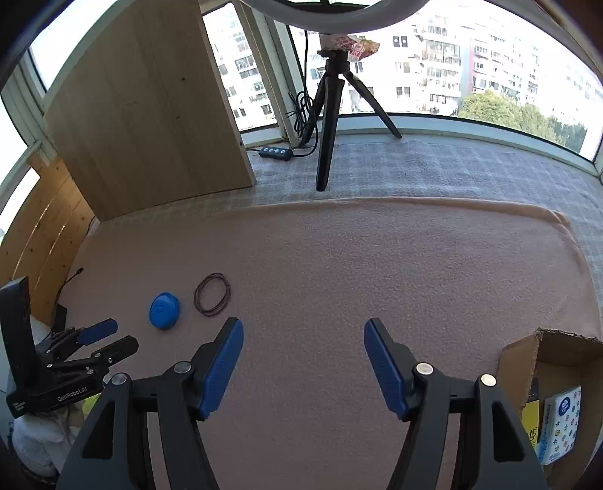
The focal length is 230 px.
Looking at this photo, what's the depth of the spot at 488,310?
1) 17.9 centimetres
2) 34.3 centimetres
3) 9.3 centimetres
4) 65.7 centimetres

1) 17.9 centimetres

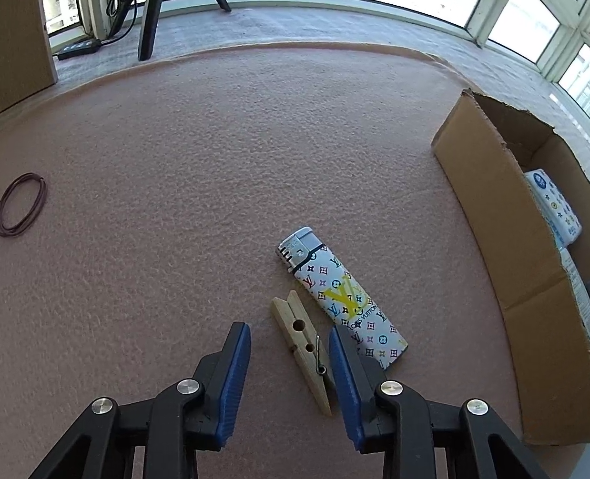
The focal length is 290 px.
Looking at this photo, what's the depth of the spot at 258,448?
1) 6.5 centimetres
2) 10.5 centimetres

2) 10.5 centimetres

